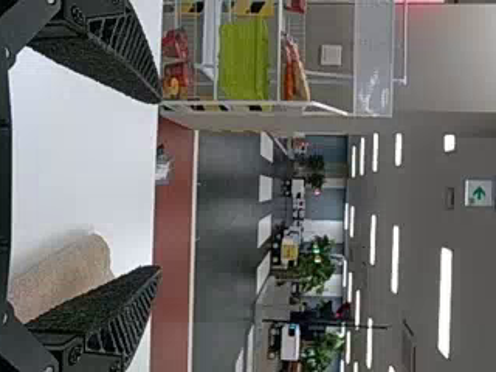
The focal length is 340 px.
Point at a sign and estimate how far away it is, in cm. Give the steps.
Position in the image: (478, 188)
Endpoints: (465, 192), (495, 192)
Apparent size = 495 - 465 = 30 px
Real size ≈ 25.3 cm
Distance from the camera = focal length × real size / apparent size = 340 × 25.3 / 30 = 286.7 cm
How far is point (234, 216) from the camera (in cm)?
472.0
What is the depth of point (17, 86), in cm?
31.7
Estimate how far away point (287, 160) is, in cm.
1148.3
